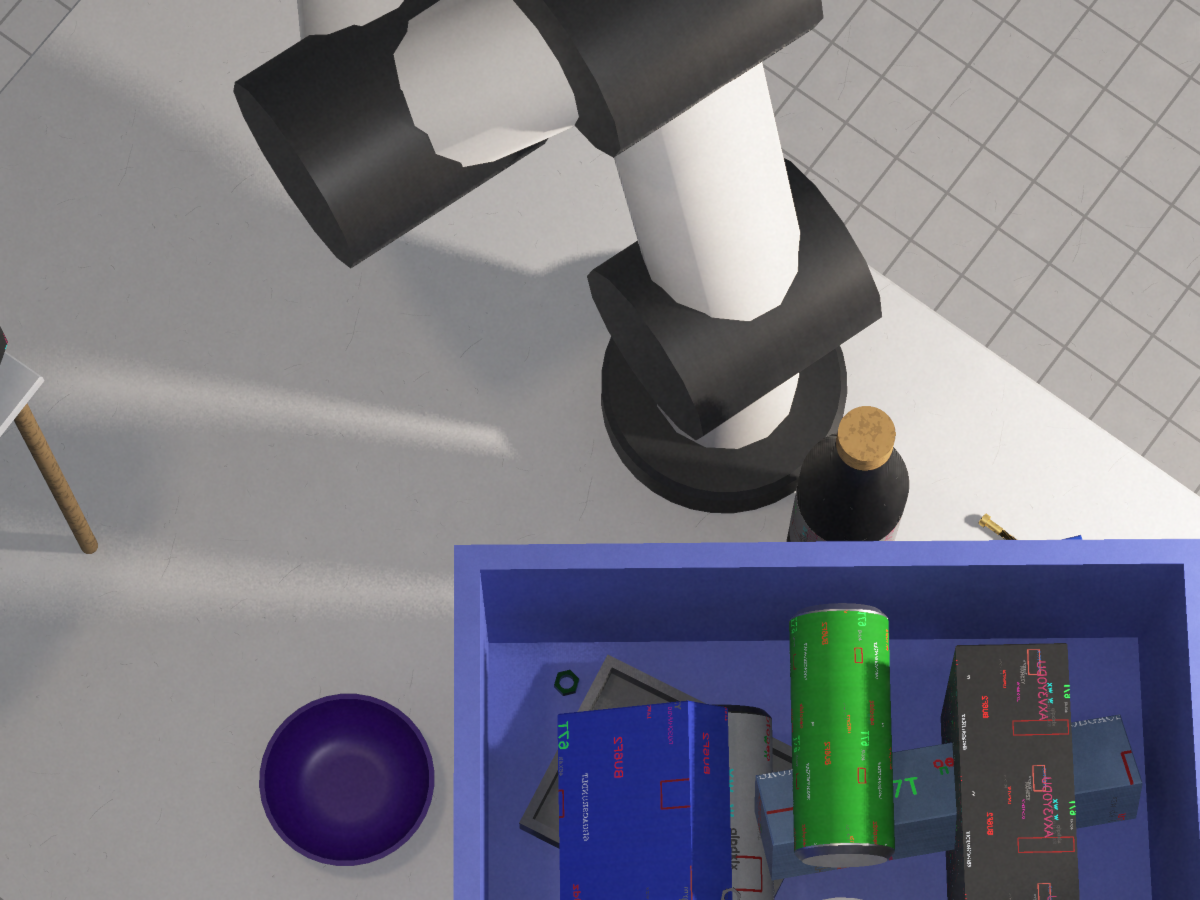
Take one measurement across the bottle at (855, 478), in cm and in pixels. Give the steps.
Real size ≈ 5.9 cm
Edge pixels: (801, 468), (908, 489)
Apparent size = sqrt((908 - 801)^2 + (489 - 468)^2) = 109 px
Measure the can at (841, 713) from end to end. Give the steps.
Real size ≈ 13.8 cm
Edge pixels: (839, 603), (844, 866)
Apparent size = sqrt((844 - 839)^2 + (866 - 603)^2) = 263 px
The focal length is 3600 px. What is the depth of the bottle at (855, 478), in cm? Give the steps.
Depth = focal length * real size / apparent size = 3600 * 5.9 / 109 = 194.9 cm
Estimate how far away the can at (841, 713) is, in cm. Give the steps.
Depth = focal length * real size / apparent size = 3600 * 13.8 / 263 = 188.9 cm
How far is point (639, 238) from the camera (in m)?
1.854
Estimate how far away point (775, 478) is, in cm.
206.0
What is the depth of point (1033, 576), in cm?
193.0
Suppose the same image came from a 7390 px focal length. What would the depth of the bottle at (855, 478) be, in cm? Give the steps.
Depth = focal length * real size / apparent size = 7390 * 5.9 / 109 = 400.0 cm
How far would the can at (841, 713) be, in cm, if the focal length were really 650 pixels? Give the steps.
Depth = focal length * real size / apparent size = 650 * 13.8 / 263 = 34.1 cm
